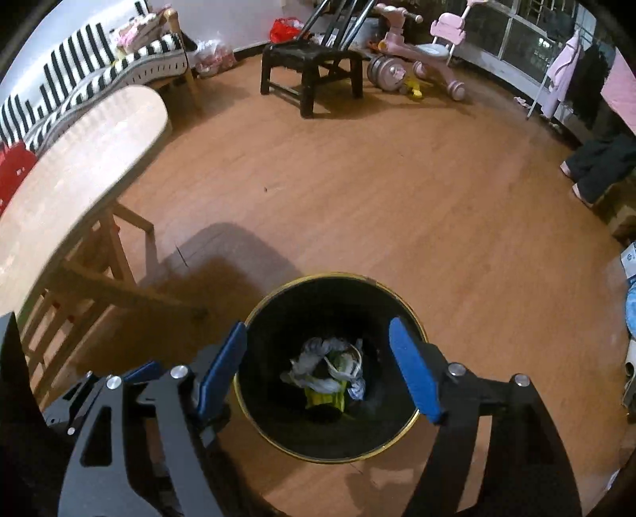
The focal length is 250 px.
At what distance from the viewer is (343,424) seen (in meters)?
0.366

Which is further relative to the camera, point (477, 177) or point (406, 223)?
point (477, 177)

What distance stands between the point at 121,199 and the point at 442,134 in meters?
1.445

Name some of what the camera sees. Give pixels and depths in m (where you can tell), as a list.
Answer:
- wooden floor (358, 199): 0.712 m
- dark chair (309, 59): 0.721 m
- light wooden table (80, 158)
- striped sofa (80, 75)

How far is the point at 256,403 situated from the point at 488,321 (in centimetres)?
61.5

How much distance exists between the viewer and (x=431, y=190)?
740mm

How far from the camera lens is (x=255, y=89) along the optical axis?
1.092m

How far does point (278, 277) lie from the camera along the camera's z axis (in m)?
0.599

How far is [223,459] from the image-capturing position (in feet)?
1.311

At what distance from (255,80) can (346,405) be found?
1639mm

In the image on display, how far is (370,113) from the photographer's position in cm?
95.2

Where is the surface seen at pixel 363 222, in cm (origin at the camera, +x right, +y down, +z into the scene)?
(12.4, -10.8, 67.4)

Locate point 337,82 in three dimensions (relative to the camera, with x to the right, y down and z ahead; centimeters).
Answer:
(10.3, -101.4, 111.4)

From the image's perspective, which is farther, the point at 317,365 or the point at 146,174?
the point at 146,174

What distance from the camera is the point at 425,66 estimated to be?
1.040 meters

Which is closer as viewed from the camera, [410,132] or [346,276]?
[346,276]

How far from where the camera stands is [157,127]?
19.1 centimetres

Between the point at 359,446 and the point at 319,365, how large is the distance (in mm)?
228
